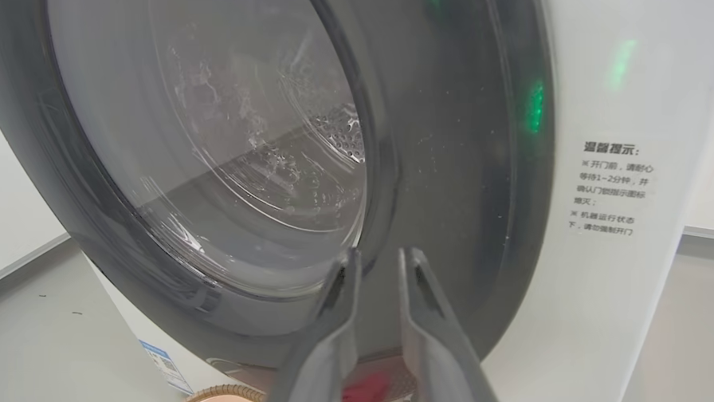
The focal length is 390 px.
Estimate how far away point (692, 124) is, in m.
0.134
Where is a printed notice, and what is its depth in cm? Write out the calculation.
Position in the image: (610, 195)
Opposite edges: (606, 236), (621, 139)
Apparent size = √((621 - 606)² + (236 - 139)²) = 98 px
Real size ≈ 4.2 cm
Distance = focal length × real size / apparent size = 390 × 4.2 / 98 = 16.7 cm
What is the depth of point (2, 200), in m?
0.867
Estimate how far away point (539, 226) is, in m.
0.180
